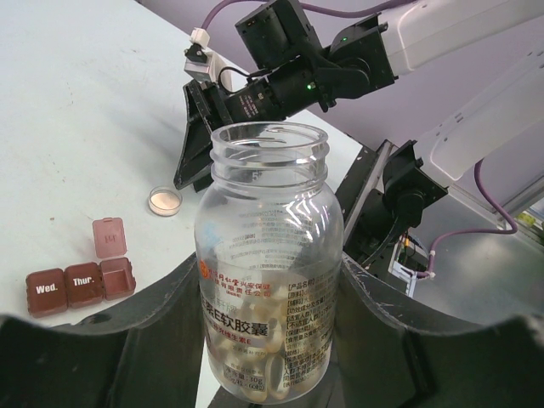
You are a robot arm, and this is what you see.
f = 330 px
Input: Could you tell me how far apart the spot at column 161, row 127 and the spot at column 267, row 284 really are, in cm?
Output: 47
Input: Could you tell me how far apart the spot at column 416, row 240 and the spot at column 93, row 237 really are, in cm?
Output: 49
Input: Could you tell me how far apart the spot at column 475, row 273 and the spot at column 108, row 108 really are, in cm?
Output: 66
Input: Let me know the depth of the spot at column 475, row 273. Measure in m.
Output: 0.58
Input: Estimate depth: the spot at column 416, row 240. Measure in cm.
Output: 57
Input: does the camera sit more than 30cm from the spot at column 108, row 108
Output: Yes
